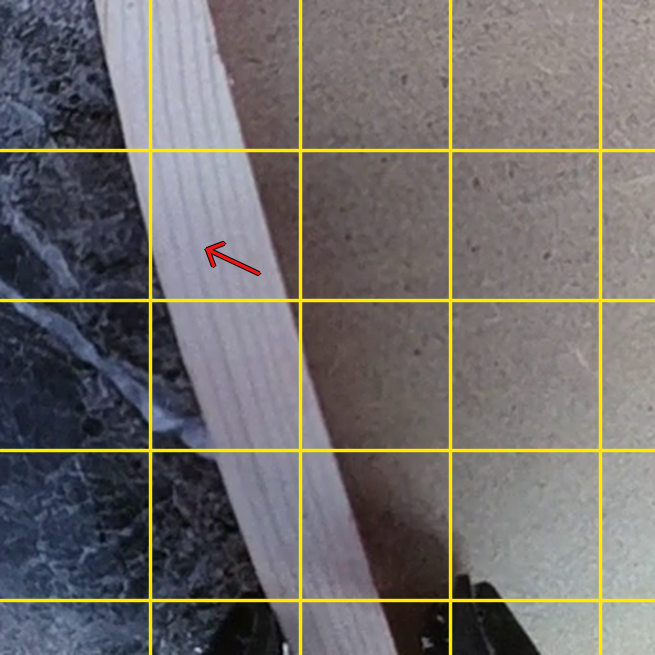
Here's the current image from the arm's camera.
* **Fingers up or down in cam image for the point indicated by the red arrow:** up
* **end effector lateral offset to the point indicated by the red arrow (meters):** left: 0.021
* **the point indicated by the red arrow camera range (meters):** 0.083
